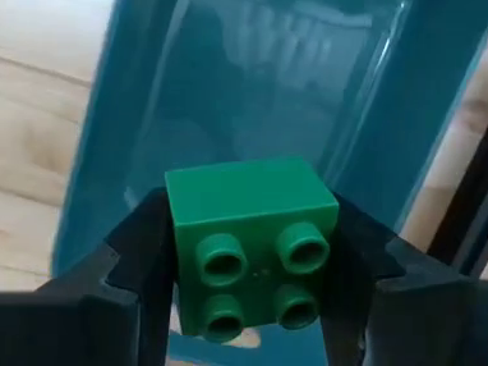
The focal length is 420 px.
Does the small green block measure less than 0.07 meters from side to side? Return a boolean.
true
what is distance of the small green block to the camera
0.083 meters
